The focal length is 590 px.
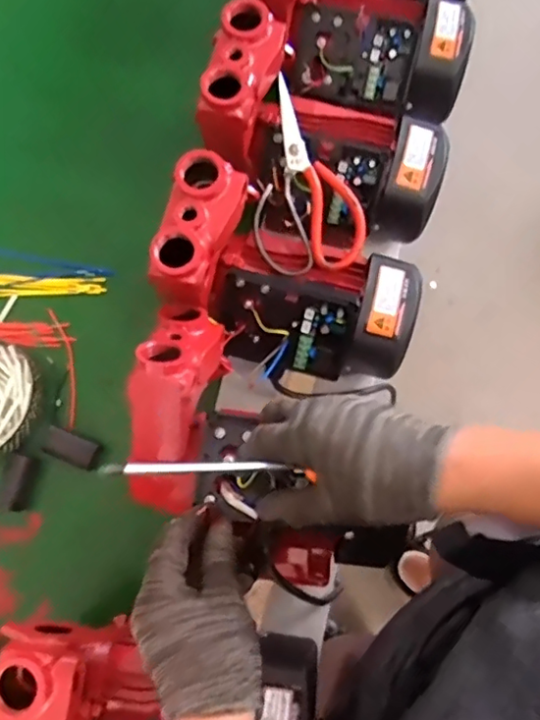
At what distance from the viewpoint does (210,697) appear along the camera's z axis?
1.144 feet

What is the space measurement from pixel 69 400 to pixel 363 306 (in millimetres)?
339

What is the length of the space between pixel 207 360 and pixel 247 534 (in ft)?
0.527

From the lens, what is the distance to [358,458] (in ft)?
1.218

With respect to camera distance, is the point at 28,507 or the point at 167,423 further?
the point at 28,507

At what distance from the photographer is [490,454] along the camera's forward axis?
351mm

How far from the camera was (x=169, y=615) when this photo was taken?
0.375 meters

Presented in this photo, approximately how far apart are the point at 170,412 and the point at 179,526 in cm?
8.7

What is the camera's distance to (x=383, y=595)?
1255mm

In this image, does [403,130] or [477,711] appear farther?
[403,130]

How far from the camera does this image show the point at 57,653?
42.6 cm

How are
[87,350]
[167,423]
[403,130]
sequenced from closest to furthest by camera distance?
[167,423]
[403,130]
[87,350]

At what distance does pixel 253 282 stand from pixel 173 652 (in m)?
0.313

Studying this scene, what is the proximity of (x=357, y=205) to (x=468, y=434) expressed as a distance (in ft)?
0.892

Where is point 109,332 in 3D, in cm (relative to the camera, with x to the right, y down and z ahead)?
(-18.4, -3.2, 67.6)

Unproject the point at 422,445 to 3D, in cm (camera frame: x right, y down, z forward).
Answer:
(9.6, 5.4, 37.1)

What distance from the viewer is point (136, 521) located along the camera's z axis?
2.036ft

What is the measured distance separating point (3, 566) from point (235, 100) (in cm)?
50.5

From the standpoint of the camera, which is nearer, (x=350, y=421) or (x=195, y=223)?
(x=350, y=421)

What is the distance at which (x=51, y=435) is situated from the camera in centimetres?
61.6

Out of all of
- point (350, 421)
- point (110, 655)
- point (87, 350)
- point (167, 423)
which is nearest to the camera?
point (350, 421)

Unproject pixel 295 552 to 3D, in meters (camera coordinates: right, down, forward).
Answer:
(0.022, 0.171, 0.523)

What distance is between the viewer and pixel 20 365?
63.1 cm
